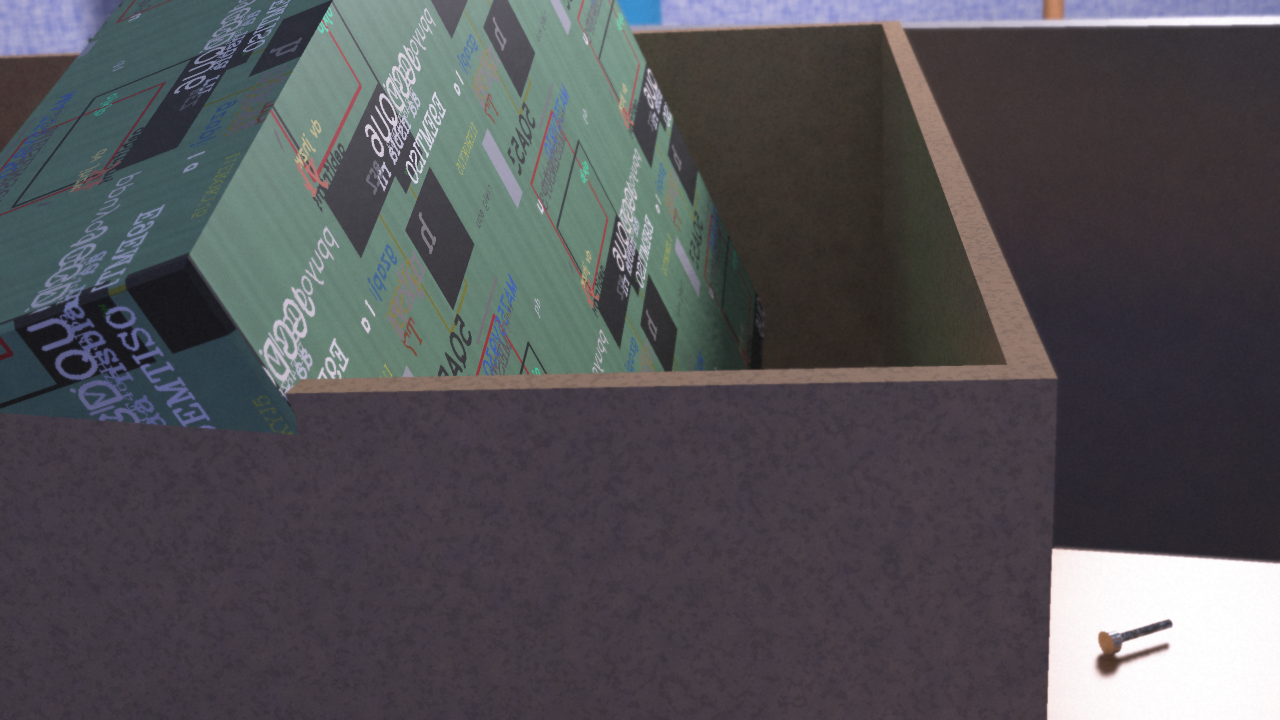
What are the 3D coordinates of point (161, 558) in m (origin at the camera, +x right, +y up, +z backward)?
(-0.060, -0.025, -0.216)

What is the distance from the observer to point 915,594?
209 mm

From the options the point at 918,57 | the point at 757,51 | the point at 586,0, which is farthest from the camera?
the point at 918,57

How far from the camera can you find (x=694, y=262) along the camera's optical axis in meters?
0.395

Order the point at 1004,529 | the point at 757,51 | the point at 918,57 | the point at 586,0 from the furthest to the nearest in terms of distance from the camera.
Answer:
the point at 918,57, the point at 757,51, the point at 586,0, the point at 1004,529

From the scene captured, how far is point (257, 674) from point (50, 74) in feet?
1.086

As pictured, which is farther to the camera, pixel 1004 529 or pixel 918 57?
pixel 918 57

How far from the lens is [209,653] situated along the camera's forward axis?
0.721 ft

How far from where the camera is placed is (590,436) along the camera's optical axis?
0.675 ft

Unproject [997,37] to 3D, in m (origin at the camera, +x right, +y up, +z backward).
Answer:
(0.159, 0.144, -0.763)

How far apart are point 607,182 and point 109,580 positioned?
0.160 meters

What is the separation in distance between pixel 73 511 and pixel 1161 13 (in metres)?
3.796

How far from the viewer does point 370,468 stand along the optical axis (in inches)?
8.25

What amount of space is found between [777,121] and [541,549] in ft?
0.972

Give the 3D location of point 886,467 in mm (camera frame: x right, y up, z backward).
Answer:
(29, -13, -204)

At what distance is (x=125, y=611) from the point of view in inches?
8.61

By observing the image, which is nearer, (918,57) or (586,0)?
(586,0)

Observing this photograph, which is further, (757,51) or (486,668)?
(757,51)

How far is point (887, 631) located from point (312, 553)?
2.84 inches

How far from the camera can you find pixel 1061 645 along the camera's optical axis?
1.590ft

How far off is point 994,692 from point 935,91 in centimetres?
59.5

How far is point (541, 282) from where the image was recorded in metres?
0.299

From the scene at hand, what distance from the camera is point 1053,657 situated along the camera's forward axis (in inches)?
18.83
